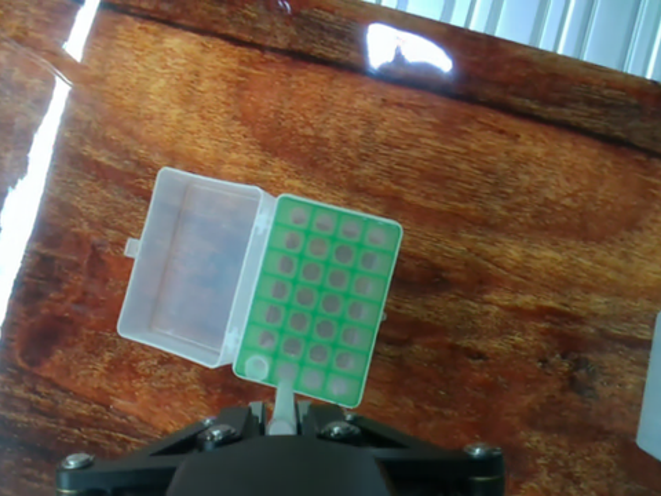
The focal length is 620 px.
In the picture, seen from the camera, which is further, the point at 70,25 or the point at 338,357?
the point at 70,25

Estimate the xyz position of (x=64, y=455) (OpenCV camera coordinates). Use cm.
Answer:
(-23.0, 17.9, 52.7)

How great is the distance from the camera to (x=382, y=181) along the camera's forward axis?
0.55 metres

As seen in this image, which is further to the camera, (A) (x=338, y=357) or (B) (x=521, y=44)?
(B) (x=521, y=44)

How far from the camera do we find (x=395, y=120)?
21.53 inches

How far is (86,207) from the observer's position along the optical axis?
0.53 m

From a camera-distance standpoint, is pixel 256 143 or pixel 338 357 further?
pixel 256 143

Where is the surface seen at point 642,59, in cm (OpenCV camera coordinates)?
(27.1, -16.4, 56.1)

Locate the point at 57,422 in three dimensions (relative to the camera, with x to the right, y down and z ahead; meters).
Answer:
(-0.236, 0.150, 0.527)

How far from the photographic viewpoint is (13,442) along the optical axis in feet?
1.72

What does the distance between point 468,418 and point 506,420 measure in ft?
0.10

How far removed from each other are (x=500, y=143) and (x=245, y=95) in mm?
226

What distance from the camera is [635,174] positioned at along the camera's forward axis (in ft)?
1.82

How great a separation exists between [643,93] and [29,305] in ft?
1.85

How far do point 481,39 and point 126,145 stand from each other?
0.32 meters

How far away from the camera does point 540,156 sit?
552 millimetres

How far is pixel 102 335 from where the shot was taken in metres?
0.53

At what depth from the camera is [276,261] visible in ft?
1.33

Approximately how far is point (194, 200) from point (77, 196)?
0.427 ft

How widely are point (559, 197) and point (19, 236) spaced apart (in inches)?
18.48

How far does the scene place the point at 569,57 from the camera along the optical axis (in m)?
0.56
